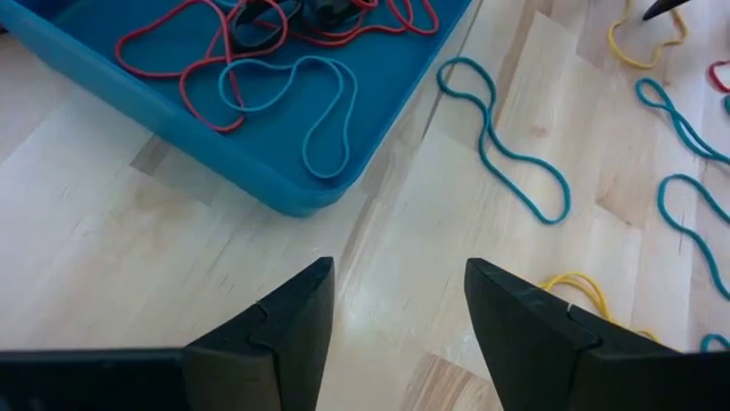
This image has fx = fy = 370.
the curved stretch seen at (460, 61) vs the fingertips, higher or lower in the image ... higher
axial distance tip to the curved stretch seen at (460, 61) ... 19.0 cm
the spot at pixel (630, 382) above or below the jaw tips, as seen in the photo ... below
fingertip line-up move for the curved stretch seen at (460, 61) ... 5.5 cm right / 6.5 cm up
